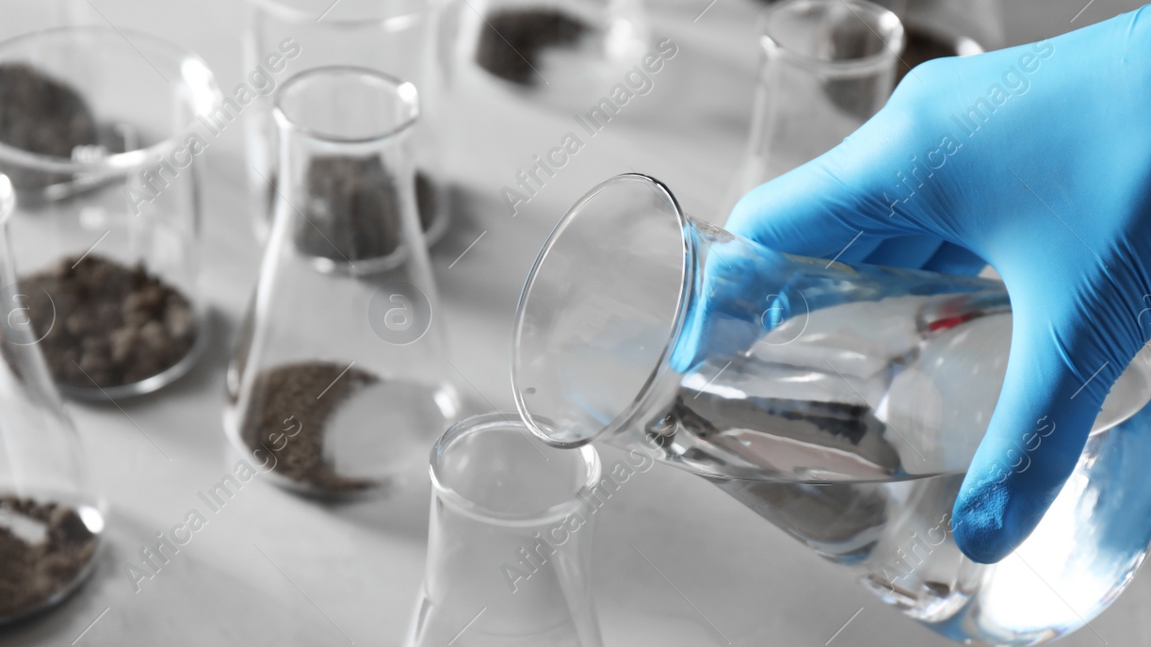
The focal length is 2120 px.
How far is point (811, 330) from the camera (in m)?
0.44
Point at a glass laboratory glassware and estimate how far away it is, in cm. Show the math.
Pixel: (834, 406)
Edge pixels: (530, 274), (1145, 550)
Span in pixels = sqrt((1145 - 530)**2 + (550 - 274)**2) = 674 px
Real span ~ 14.0 cm
Distance = focal length * real span / span in pixels = 2120 * 14.0 / 674 = 44.0 cm
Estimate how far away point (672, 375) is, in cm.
41.9
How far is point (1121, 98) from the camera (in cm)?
46.5
